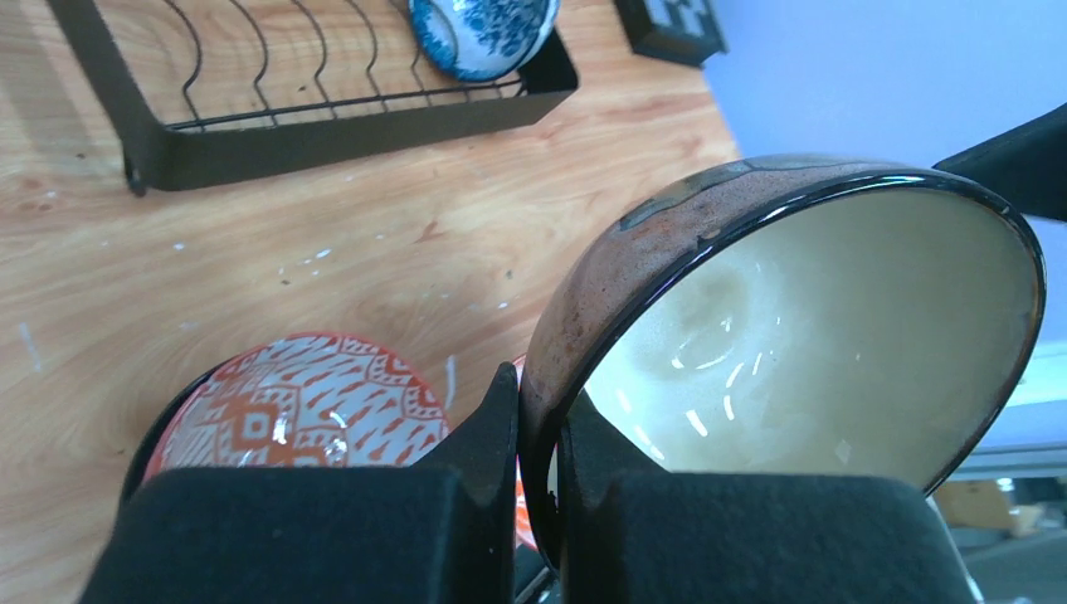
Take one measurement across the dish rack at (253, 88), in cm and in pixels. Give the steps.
Real size ≈ 26.9 cm
Edge pixels: (98, 98), (564, 98)
Size in pixels = 564 − 98 = 466 px
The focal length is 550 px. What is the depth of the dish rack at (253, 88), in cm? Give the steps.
Distance = focal length × real size / size in pixels = 550 × 26.9 / 466 = 31.7 cm
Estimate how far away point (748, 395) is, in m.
0.170
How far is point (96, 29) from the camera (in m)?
0.210
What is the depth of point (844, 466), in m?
0.163
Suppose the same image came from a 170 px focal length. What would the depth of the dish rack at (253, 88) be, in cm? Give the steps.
Distance = focal length × real size / size in pixels = 170 × 26.9 / 466 = 9.8 cm
